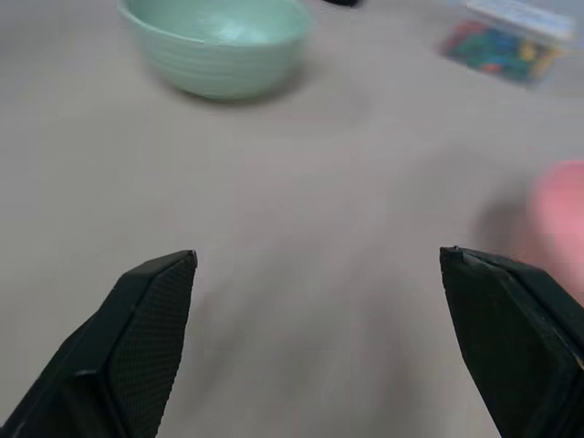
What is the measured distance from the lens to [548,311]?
0.064 metres

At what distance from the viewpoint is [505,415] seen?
7.0cm

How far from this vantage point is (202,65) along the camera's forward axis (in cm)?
22.7

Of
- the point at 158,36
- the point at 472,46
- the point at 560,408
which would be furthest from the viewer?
the point at 472,46

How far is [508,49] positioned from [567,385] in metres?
0.457

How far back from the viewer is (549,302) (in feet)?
0.215

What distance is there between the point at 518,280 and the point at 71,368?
84 millimetres

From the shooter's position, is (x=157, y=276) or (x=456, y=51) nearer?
(x=157, y=276)

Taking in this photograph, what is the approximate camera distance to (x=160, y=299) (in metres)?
0.076

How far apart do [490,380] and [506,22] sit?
0.447 meters

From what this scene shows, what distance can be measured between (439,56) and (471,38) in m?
0.038

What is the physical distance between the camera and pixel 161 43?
218mm

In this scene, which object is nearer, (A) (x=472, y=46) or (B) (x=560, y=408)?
(B) (x=560, y=408)

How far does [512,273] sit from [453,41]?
0.447 m

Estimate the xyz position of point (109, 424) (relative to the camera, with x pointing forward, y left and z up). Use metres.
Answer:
(0.060, 0.030, -0.034)

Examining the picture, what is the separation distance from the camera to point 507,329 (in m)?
0.069

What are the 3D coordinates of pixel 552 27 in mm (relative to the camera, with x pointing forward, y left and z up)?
(385, -287, 208)

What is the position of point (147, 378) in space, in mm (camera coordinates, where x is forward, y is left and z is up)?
(69, 27, -30)

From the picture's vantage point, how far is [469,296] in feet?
0.277

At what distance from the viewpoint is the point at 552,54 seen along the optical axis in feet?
1.264

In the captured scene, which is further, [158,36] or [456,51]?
[456,51]

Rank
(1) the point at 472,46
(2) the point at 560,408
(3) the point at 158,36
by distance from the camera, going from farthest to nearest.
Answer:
(1) the point at 472,46 > (3) the point at 158,36 > (2) the point at 560,408
